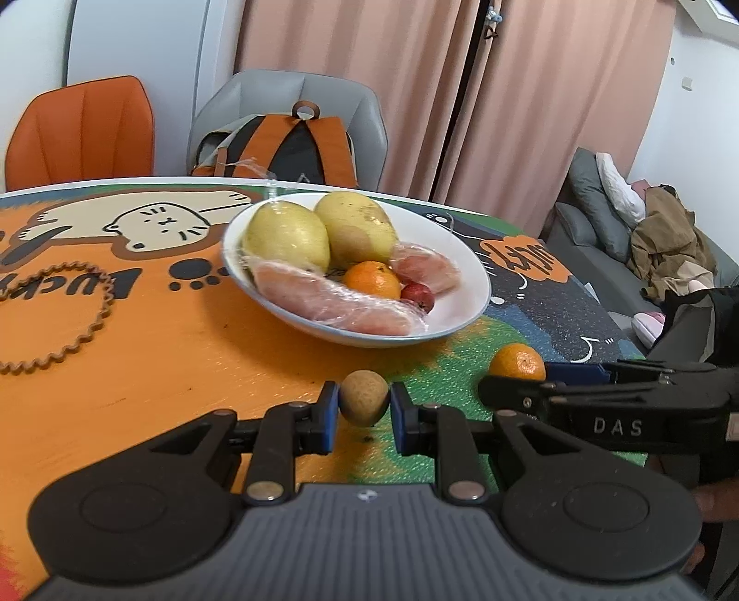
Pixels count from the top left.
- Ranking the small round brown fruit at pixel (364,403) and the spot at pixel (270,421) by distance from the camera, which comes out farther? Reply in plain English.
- Comparing how far the small round brown fruit at pixel (364,403) and the spot at pixel (270,421) are from the camera, the farther is the small round brown fruit at pixel (364,403).
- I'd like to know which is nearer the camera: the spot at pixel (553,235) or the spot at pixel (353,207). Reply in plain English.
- When the spot at pixel (553,235) and the spot at pixel (353,207) are compared by distance to the camera, the closer is the spot at pixel (353,207).
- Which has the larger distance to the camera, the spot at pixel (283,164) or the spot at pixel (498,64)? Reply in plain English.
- As for the spot at pixel (283,164) and the spot at pixel (498,64), the farther away is the spot at pixel (498,64).
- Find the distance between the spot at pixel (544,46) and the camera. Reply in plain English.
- The spot at pixel (544,46) appears at a camera distance of 114.7 cm.
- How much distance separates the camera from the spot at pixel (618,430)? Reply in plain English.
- Along the camera's viewing axis, the spot at pixel (618,430) is 9.9 cm out.
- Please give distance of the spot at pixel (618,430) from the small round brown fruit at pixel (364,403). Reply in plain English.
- The vector from the spot at pixel (618,430) to the small round brown fruit at pixel (364,403) has a length of 10.4 cm.
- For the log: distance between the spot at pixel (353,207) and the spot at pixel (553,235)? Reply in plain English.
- The spot at pixel (353,207) and the spot at pixel (553,235) sit about 200.7 cm from each other.
